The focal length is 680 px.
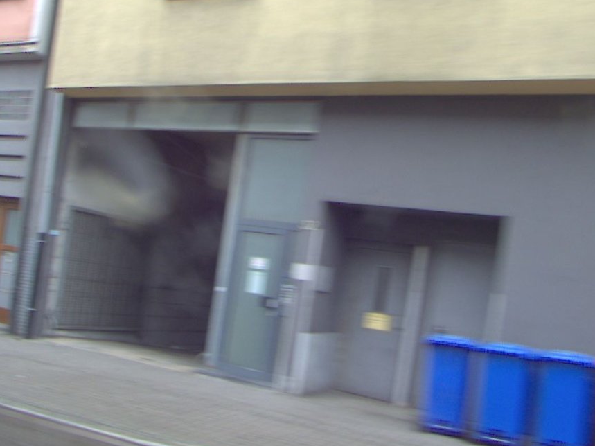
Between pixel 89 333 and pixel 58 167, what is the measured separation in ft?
9.87

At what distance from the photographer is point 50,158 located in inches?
460

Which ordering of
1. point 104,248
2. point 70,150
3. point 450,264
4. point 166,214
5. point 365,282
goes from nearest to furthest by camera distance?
point 450,264 → point 365,282 → point 70,150 → point 104,248 → point 166,214

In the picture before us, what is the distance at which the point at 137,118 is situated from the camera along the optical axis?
1116 cm

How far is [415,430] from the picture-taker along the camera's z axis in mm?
7649

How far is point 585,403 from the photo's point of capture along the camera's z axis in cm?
675

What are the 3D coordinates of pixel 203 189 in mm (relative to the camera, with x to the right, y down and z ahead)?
(-2091, -704, 15157)

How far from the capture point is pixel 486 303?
8692 millimetres

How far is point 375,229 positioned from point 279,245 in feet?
4.44

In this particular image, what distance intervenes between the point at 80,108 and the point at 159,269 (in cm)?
368

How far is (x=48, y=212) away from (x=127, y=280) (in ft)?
7.54

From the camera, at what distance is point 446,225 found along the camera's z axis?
9081mm

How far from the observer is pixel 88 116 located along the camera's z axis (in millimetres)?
11724

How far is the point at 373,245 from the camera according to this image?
32.2ft

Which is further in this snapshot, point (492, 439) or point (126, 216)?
point (126, 216)

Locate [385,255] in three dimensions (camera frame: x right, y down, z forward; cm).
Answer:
(122, 45, 967)

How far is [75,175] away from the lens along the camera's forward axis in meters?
12.0

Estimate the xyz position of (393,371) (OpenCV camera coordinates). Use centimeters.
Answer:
(131, 198, 938)

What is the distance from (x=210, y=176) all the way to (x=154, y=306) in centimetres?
309

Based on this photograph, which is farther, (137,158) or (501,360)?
(137,158)

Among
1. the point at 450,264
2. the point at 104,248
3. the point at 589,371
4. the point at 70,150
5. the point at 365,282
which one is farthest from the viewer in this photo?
the point at 104,248

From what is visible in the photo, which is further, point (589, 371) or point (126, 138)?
point (126, 138)

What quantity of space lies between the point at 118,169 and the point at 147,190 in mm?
879
